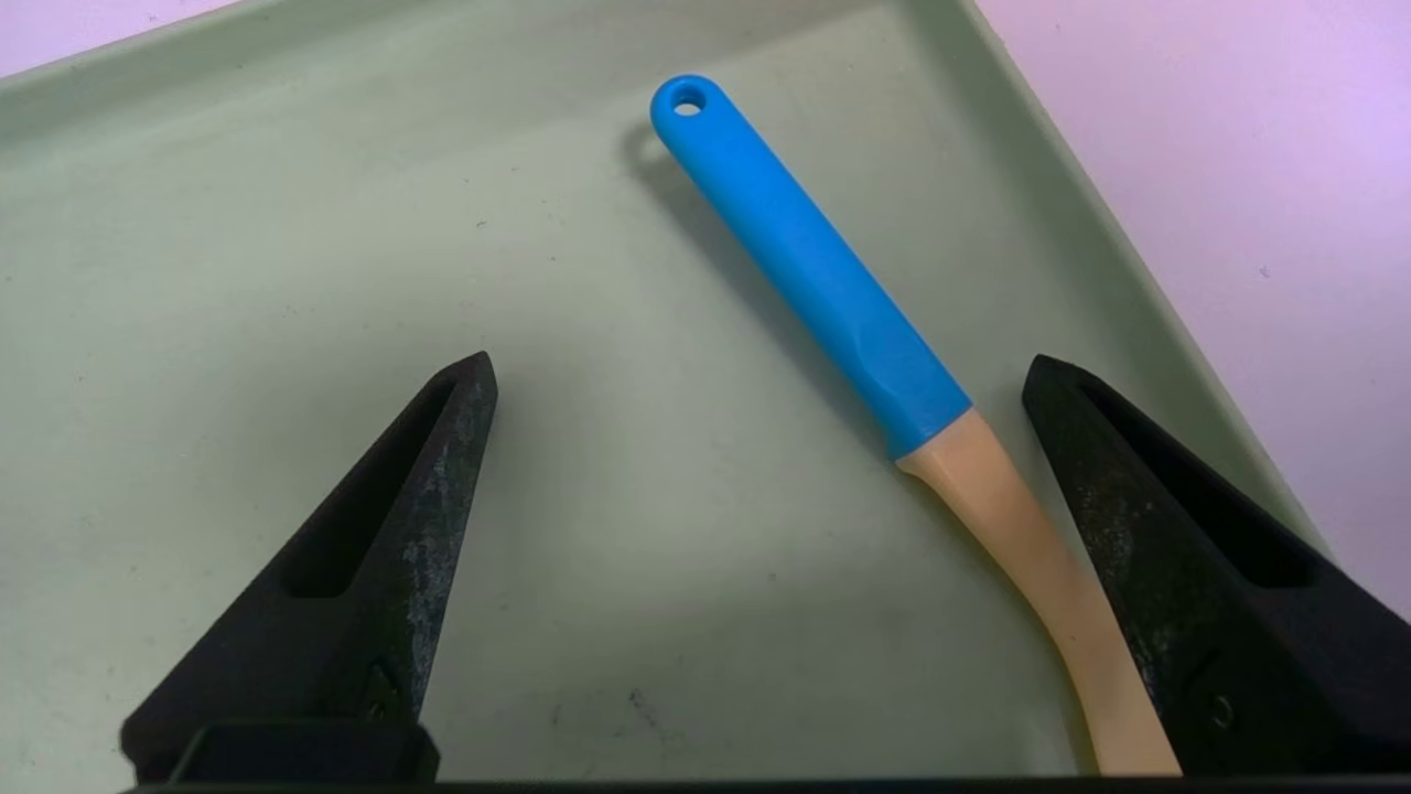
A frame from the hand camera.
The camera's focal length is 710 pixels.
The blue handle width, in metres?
0.014

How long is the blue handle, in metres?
0.076

